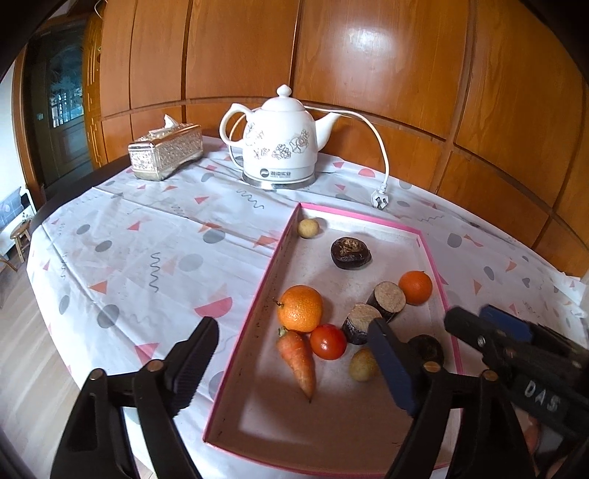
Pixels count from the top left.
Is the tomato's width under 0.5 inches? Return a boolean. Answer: False
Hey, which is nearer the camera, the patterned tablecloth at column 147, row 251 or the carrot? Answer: carrot
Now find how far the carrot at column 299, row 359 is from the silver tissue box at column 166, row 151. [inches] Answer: 19
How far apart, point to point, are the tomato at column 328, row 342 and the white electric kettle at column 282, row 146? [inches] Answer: 13
